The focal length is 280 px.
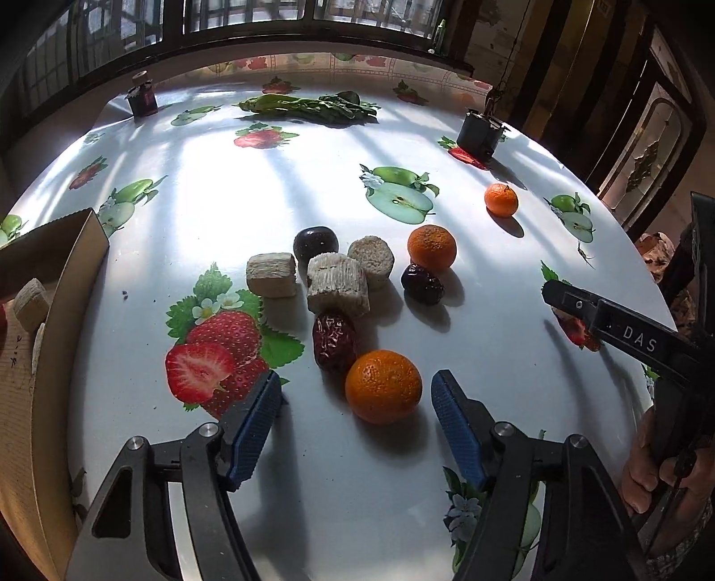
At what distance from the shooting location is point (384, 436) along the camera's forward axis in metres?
0.12

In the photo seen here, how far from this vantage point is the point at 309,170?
0.746 ft

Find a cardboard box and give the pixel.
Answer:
(76, 277)

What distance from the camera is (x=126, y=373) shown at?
108 mm

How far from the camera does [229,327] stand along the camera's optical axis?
0.444 ft

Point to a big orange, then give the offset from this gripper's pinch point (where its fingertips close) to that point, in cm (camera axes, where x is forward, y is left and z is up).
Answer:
(383, 387), offset (-2.4, -1.1, 0.0)

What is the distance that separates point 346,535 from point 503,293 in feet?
0.59

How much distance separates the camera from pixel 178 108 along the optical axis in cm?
33.0

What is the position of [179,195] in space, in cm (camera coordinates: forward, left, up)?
(18.9, 15.2, 9.1)

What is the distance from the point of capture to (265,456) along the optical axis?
0.341 ft

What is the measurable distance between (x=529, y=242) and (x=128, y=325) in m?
0.33

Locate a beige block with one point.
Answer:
(31, 304)

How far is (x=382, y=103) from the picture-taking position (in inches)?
15.72

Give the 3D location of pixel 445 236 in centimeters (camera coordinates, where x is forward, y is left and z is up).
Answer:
(16.4, -5.6, 4.1)

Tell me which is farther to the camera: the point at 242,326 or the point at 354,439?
the point at 242,326

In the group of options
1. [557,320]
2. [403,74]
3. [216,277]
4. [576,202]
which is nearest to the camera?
[216,277]

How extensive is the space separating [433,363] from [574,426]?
0.389 ft

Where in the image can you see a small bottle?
(142, 96)

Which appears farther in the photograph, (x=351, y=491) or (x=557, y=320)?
(x=557, y=320)

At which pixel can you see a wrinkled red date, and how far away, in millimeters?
[334,342], 122 millimeters

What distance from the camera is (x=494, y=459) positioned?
63 millimetres

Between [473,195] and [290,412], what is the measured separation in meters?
0.26
